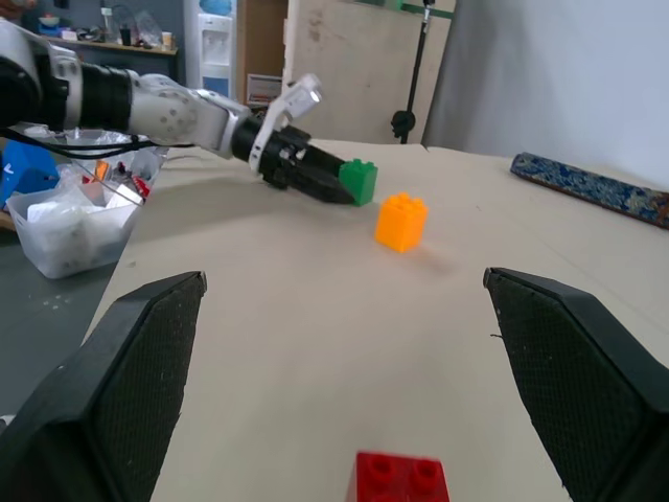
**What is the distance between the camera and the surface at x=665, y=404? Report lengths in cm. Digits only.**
5.6

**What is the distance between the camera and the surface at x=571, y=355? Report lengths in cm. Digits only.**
7.1

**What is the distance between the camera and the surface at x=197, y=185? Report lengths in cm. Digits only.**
43.6

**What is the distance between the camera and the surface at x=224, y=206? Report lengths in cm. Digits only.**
39.9

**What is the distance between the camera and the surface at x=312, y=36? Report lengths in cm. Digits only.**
109.4

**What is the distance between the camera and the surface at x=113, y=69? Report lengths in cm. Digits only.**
37.8

